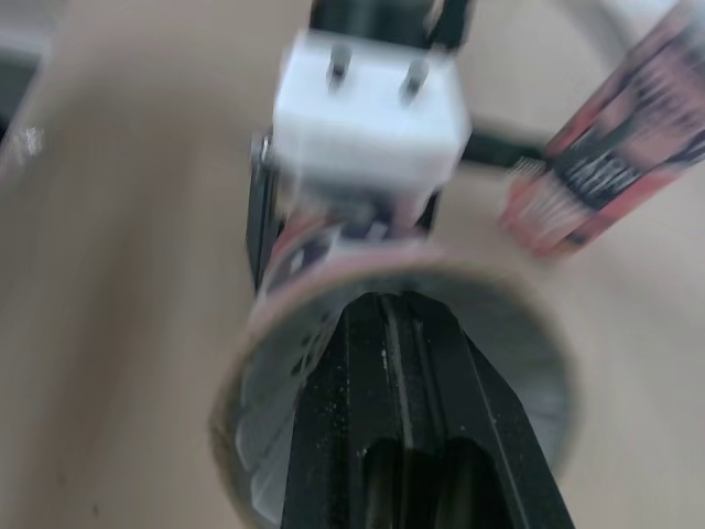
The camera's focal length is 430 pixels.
(1) Tell which is farther away: the surface at [153, 371] or the surface at [412, 18].
Solution: the surface at [153, 371]
(2) Looking at this photo, what's the depth of the surface at [318, 23]? No need to be exact.
Solution: roughly 16 cm
(3) Tell me how far into the scene the surface at [362, 130] sits, measured from the camera. No need to be exact.
Solution: roughly 10 cm
(4) Less than 10 cm between the lens and the surface at [550, 191]?
Solution: no
(5) I'd like the distance from the camera to the surface at [594, 194]. No need to be exact.
Solution: roughly 24 cm
(6) Please report the distance between the lens and the surface at [39, 65]. No need to be exact.
Solution: roughly 26 cm
(7) How far is the surface at [362, 130] away from the surface at [594, 194]? No need to be exact.
Solution: roughly 19 cm
